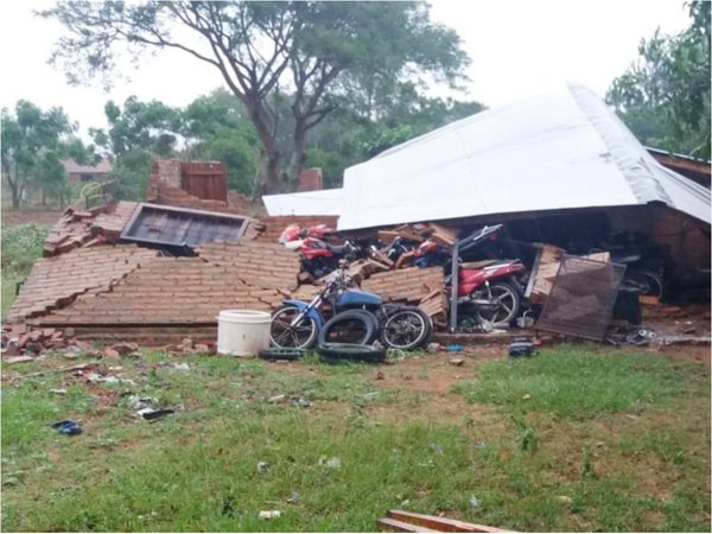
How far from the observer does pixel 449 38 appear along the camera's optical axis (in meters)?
24.3

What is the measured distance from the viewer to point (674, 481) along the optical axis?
14.7ft

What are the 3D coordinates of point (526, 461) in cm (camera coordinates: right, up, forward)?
(101, -115, 471)

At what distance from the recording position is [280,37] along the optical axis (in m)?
22.2

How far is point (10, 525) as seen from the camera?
12.0 ft

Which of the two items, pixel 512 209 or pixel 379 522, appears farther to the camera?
pixel 512 209

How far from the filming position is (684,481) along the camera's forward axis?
176 inches

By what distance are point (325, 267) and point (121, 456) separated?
21.5 ft

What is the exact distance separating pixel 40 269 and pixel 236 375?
4.97 meters

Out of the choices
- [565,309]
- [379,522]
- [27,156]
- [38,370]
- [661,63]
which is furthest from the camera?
[27,156]

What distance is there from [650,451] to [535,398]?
1.29m

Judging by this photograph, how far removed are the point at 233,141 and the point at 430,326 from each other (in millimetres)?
15221

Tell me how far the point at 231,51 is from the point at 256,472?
65.4 ft

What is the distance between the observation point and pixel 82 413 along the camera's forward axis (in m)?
5.68

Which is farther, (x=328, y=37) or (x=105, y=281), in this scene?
(x=328, y=37)

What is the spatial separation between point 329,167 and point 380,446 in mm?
21609

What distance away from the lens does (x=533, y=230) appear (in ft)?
38.5

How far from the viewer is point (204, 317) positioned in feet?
31.0

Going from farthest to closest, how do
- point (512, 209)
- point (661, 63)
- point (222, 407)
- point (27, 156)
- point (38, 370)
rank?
point (27, 156) → point (512, 209) → point (38, 370) → point (222, 407) → point (661, 63)

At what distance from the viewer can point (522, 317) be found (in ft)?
32.4

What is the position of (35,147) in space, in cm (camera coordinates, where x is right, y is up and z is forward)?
(-798, 296, 1980)

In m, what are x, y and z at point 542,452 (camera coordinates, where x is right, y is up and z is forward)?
(1.14, -1.14, 4.87)

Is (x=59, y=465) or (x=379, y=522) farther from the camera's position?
(x=59, y=465)
